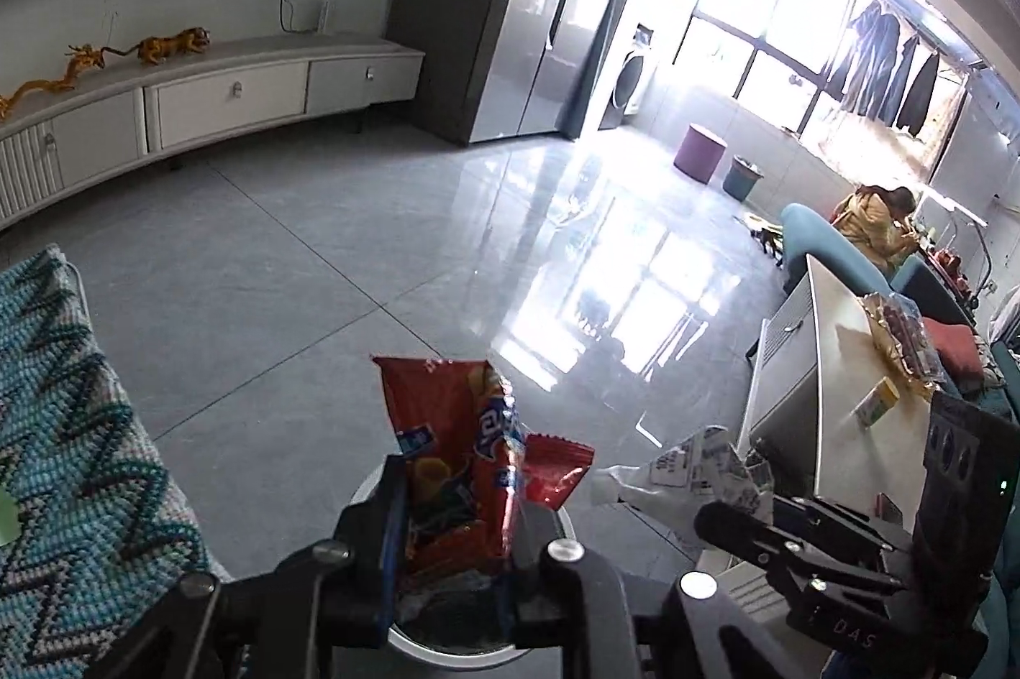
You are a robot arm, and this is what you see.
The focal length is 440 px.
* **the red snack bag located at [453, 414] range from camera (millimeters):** 112
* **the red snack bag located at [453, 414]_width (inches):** 1.1
